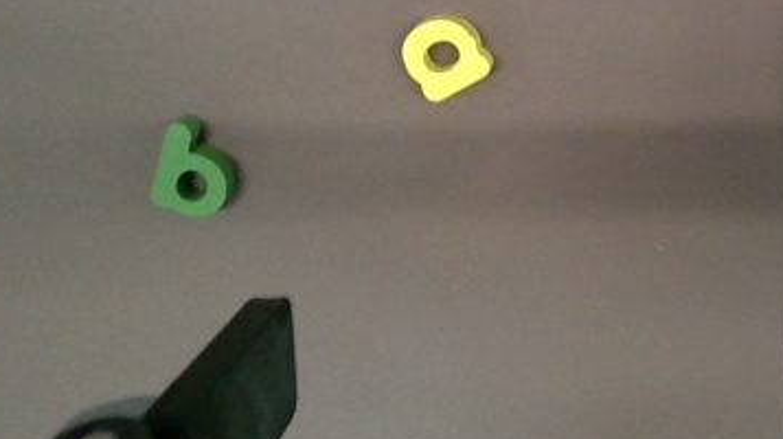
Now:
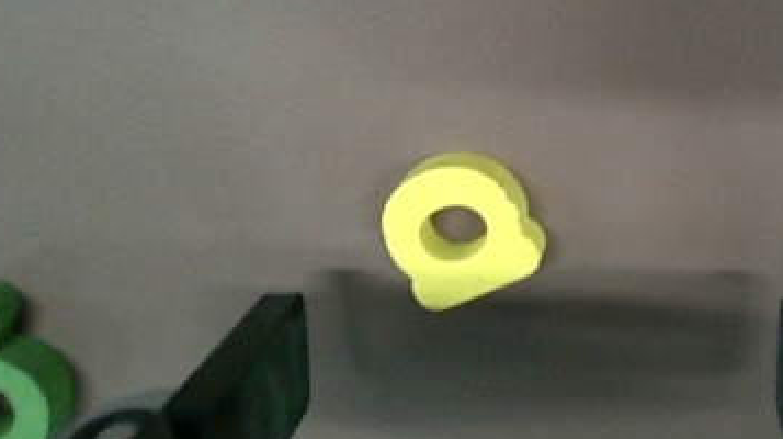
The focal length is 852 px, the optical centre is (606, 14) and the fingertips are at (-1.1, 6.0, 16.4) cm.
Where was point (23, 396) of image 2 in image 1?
[212, 174]
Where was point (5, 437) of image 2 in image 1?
[201, 199]
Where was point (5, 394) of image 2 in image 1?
[201, 174]
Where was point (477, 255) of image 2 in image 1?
[455, 69]
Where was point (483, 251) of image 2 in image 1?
[458, 66]
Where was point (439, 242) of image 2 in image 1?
[433, 63]
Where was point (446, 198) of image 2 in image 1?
[436, 38]
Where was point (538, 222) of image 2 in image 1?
[487, 48]
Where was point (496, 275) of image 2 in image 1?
[467, 79]
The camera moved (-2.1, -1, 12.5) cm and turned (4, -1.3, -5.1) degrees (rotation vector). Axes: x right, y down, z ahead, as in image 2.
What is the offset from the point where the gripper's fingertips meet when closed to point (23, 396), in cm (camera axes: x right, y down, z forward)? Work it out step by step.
In image 1: (212, 174)
Lens distortion: small
Corrected for the turn = (212, 174) rotated by (-4, 1.3, 5.1) degrees = (215, 199)
Disparity in y = 199 - 396 = -197 px
Pixels from centre = 199 - 14 = 185 px
Depth = (focal length × move down - pixels from centre × move ahead) / disparity = (852 × (-1) - 185 × 12.5) / (-197) = (-852 - 2312.5) / (-197) = -3164.5 / (-197) = 16.1 cm
Right of the camera ≈ -11.2 cm
Down from the camera ≈ 7.3 cm
Offset = (right, down, depth) - fingertips = (-11.2, 7.3, 16.1) - (-1.1, 6.0, 16.4) = (-10.1, 1.3, -0.3) cm
If I closed now, would that point be between the fingertips? no
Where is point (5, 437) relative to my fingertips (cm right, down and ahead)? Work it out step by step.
In image 1: (201, 199)
Lens distortion: small
Corrected for the turn = (201, 199) rotated by (-4, 1.3, 5.1) degrees = (201, 223)
Disparity in y = 223 - 437 = -214 px
Pixels from centre = 223 - 14 = 209 px
Depth = (focal length × move down - pixels from centre × move ahead) / disparity = (852 × (-1) - 209 × 12.5) / (-214) = (-852 - 2612.5) / (-214) = -3464.5 / (-214) = 16.2 cm
Right of the camera ≈ -11.6 cm
Down from the camera ≈ 8.2 cm
Offset = (right, down, depth) - fingertips = (-11.6, 8.2, 16.2) - (-1.1, 6.0, 16.4) = (-10.5, 2.2, -0.2) cm
If I closed now, would that point be between the fingertips? no
